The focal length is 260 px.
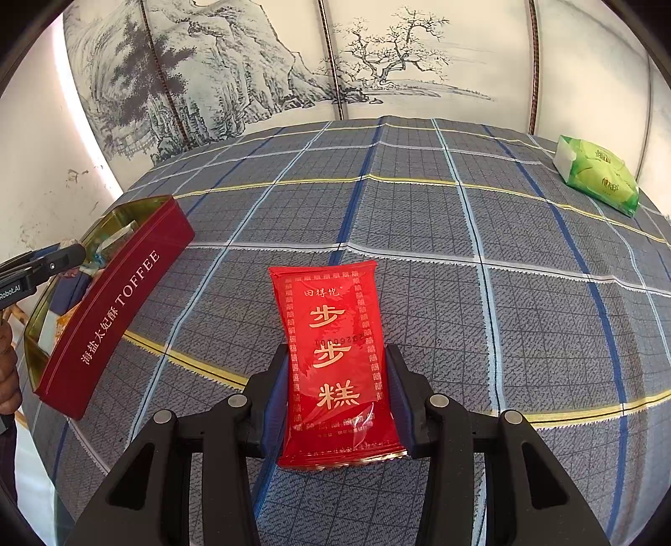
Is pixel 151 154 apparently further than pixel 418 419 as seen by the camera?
Yes

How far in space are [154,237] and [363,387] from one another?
214 mm

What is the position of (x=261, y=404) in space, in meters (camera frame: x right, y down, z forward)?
(-0.024, 0.038, 0.073)

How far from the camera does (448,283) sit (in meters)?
0.152

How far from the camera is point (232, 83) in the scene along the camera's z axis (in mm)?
492

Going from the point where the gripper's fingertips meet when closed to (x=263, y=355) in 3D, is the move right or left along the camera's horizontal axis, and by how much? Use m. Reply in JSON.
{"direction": "left", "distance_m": 0.043}

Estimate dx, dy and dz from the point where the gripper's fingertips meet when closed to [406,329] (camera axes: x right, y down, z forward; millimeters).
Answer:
(37, -12, 8)

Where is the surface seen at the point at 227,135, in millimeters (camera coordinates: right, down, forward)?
(-321, -438, 621)

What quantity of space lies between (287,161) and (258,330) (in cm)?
26.3

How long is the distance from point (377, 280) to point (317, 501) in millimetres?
130

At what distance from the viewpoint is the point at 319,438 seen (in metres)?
0.094

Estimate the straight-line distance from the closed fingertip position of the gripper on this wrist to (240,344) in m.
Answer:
0.062

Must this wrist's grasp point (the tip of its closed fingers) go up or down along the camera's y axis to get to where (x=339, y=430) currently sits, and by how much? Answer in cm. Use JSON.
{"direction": "down", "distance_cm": 2.4}

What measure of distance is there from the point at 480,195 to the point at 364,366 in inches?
8.04

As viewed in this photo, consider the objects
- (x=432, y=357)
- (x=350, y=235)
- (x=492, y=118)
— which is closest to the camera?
(x=432, y=357)

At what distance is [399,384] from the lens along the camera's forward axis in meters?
0.084

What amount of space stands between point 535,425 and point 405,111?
0.642 m

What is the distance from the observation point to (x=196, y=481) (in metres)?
0.089

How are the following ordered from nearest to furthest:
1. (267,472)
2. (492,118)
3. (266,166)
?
(267,472) < (266,166) < (492,118)

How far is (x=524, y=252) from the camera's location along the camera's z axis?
15.8cm

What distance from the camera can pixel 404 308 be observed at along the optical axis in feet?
0.478

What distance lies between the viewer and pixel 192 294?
181mm

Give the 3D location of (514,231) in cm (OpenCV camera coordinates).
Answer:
(14.8, -4.4, 17.4)

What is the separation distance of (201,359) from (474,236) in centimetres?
21.1

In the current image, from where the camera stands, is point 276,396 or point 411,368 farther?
point 411,368

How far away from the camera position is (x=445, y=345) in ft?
0.414

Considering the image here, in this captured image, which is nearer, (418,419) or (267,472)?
(418,419)
